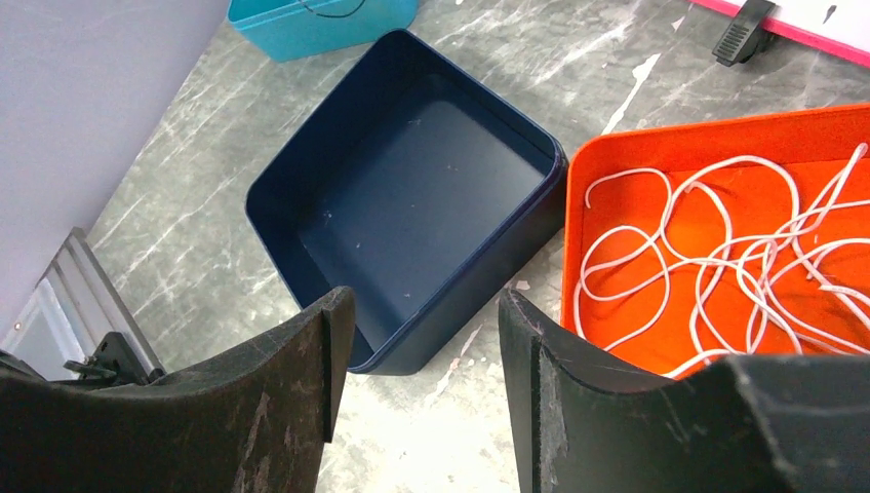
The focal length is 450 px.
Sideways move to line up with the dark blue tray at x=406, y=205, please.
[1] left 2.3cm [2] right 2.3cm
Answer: [1]
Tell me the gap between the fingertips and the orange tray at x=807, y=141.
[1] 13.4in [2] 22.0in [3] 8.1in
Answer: [3]
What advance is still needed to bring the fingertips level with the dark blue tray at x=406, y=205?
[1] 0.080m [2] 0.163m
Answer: [2]
